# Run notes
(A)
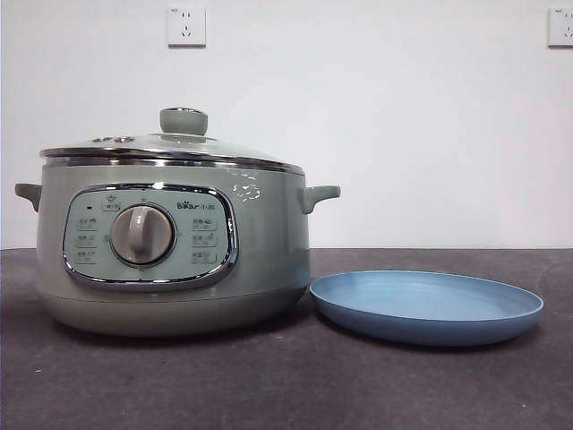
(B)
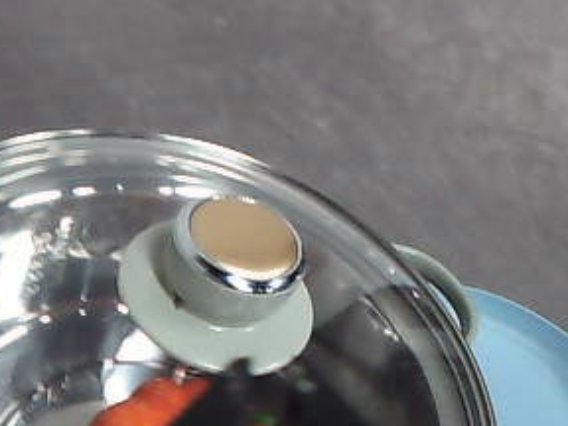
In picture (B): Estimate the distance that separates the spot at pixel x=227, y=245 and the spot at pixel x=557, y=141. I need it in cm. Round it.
60 centimeters.

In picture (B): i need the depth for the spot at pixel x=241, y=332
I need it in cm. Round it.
29 centimeters.

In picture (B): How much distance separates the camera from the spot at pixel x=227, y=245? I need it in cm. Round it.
29 centimeters.

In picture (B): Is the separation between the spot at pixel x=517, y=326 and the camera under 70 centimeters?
Yep.

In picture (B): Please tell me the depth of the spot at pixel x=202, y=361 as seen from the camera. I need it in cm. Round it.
28 centimeters.

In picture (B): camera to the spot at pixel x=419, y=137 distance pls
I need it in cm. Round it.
75 centimeters.

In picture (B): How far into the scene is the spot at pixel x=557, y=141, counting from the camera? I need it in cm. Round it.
82 centimeters.

